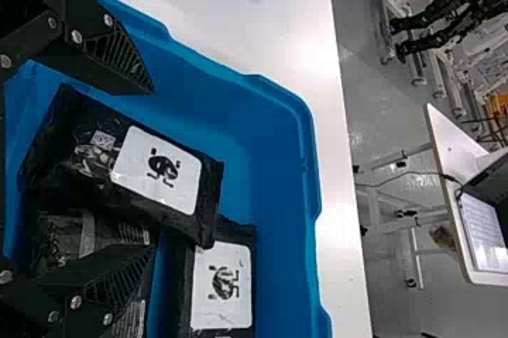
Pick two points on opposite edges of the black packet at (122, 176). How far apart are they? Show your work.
Physical span ≈ 13.1 cm
Opposite edges: (38, 135), (217, 222)
Span in pixels = √((217 - 38)² + (222 - 135)²) = 199 px
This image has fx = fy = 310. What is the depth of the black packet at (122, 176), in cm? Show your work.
Depth = focal length · physical span / span in pixels = 310 · 13.1 / 199 = 20.4 cm
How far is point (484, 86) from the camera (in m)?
4.58
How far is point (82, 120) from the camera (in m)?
0.19
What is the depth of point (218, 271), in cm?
24.2
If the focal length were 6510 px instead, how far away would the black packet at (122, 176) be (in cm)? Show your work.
Depth = focal length · physical span / span in pixels = 6510 · 13.1 / 199 = 428.5 cm
